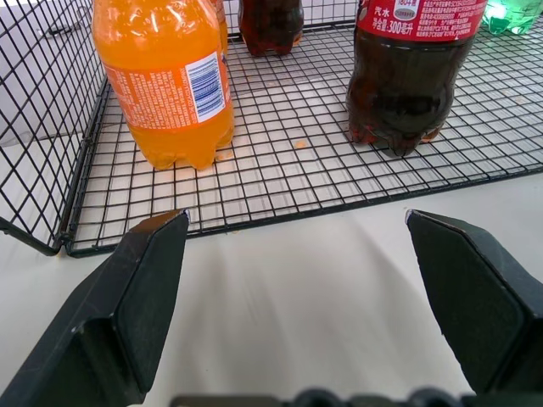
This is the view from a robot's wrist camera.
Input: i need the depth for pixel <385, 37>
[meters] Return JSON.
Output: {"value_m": 0.164}
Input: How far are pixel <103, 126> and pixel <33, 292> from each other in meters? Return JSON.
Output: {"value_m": 0.136}
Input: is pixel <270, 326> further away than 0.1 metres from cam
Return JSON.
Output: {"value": true}
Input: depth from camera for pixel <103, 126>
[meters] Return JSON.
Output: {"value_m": 0.246}
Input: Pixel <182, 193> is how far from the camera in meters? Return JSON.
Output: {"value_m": 0.194}
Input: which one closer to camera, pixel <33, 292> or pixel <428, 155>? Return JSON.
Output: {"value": "pixel <33, 292>"}
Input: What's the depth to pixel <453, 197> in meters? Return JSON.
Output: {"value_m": 0.185}
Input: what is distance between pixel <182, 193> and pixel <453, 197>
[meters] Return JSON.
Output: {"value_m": 0.152}
